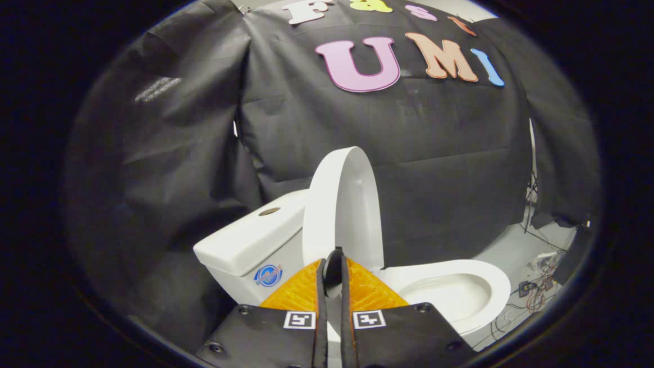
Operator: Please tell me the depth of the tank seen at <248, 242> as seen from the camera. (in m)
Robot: around 0.211 m
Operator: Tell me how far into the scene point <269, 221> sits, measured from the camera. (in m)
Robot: around 0.281 m
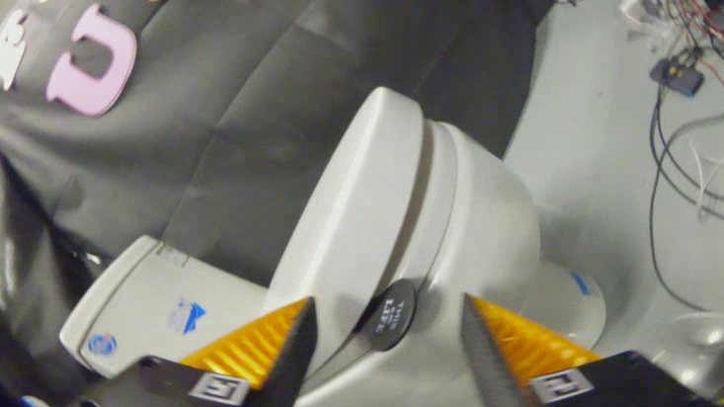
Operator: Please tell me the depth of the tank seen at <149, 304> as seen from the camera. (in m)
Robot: around 0.405 m
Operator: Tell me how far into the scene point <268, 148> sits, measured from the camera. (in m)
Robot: around 0.731 m
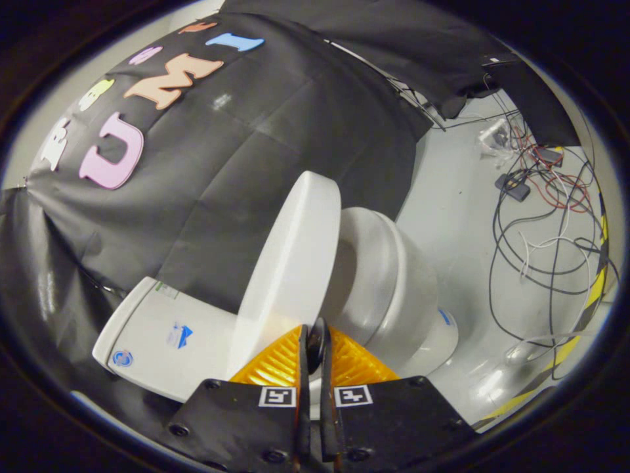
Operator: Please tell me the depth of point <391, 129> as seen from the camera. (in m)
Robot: around 0.794 m
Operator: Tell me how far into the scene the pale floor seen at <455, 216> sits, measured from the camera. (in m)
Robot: around 0.601 m
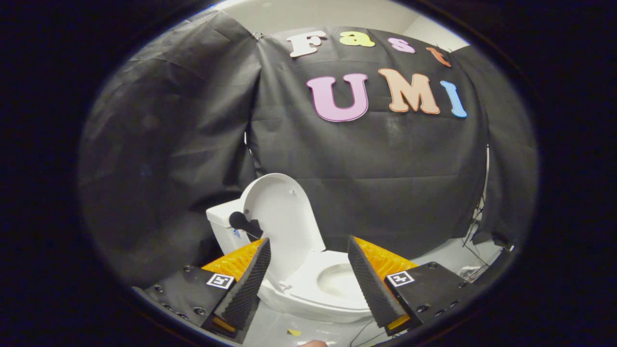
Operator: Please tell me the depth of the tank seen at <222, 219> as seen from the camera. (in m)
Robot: around 0.342 m
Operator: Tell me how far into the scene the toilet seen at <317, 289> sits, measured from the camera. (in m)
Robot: around 0.398 m
